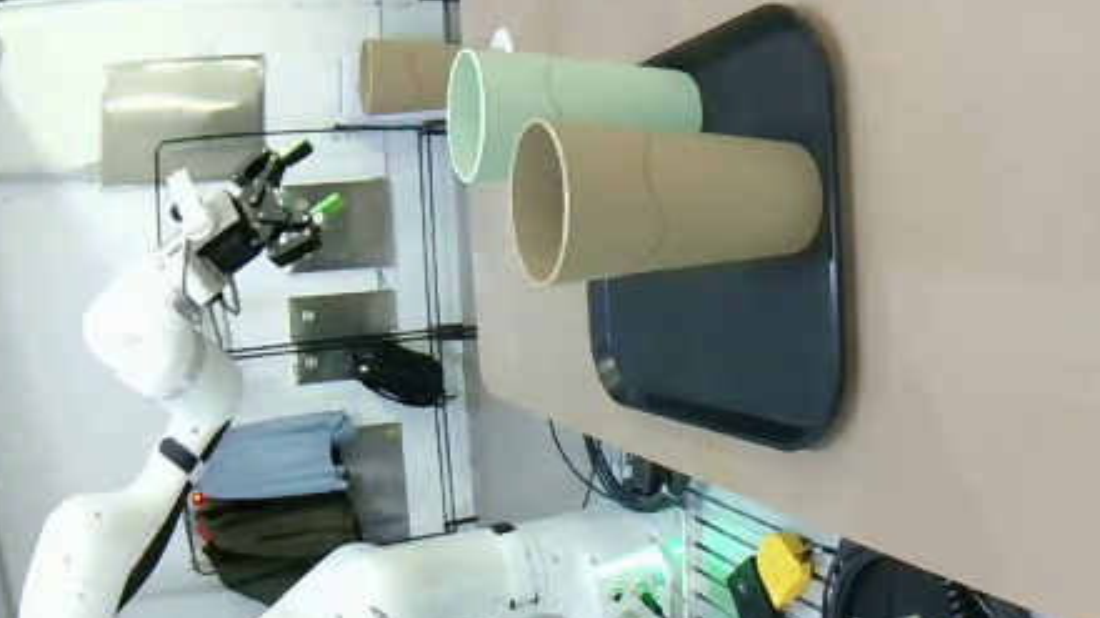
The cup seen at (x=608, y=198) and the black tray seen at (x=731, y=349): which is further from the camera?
The black tray.
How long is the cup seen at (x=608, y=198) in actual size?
17.2 cm.
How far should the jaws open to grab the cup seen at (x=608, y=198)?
7.0 cm.
